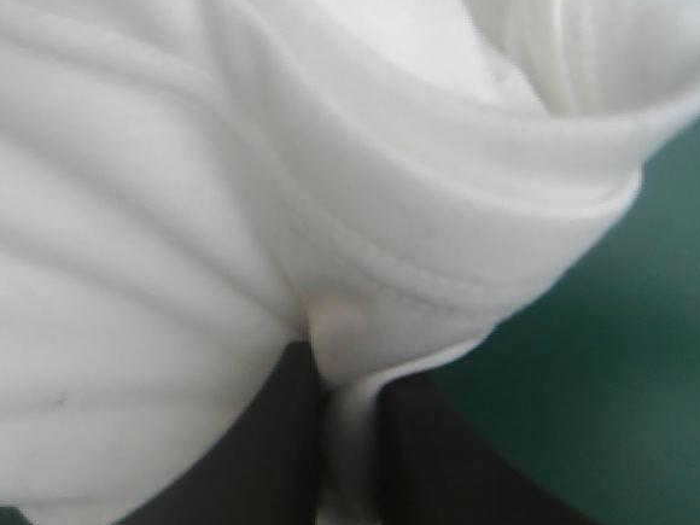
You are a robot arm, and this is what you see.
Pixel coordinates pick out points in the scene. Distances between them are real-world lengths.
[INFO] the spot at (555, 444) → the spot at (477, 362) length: 2.2 cm
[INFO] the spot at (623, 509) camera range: 12.5 cm
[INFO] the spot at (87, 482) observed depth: 13.0 cm
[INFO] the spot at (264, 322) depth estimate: 13.2 cm
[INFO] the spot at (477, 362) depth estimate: 12.3 cm
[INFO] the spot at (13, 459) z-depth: 12.7 cm
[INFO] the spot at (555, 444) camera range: 12.4 cm
